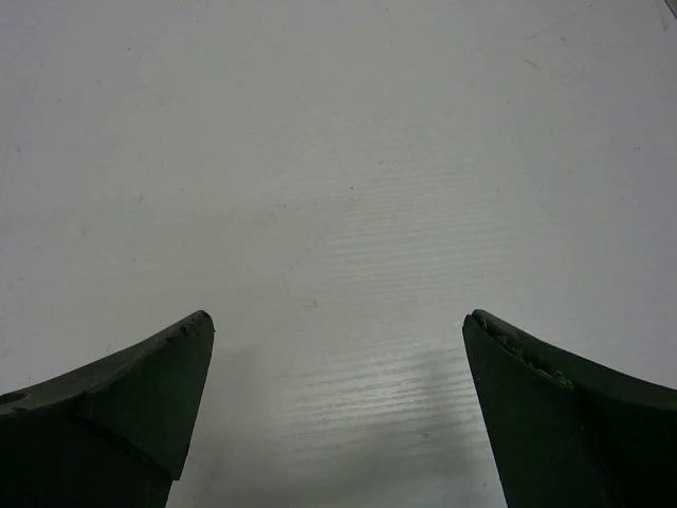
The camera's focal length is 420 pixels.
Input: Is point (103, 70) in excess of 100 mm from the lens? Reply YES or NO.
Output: YES.
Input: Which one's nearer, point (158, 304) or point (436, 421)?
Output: Point (436, 421) is the nearer one.
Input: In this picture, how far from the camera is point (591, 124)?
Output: The depth is 243 mm.
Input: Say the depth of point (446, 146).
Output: That's 242 mm.
